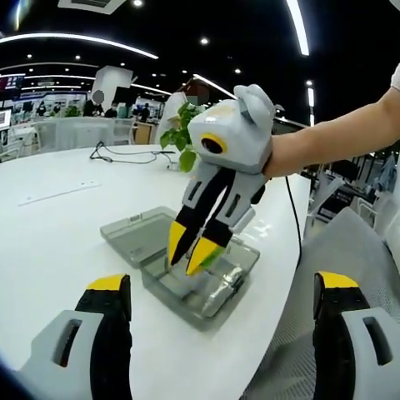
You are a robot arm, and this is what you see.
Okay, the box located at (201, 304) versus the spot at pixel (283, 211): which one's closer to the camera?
the box located at (201, 304)
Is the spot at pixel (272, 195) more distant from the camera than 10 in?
yep
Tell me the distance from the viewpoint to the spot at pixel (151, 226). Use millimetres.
328 mm
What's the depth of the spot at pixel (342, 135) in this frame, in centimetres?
16.8 cm
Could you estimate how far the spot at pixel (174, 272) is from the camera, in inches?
10.2 in
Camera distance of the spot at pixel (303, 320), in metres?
0.184 m
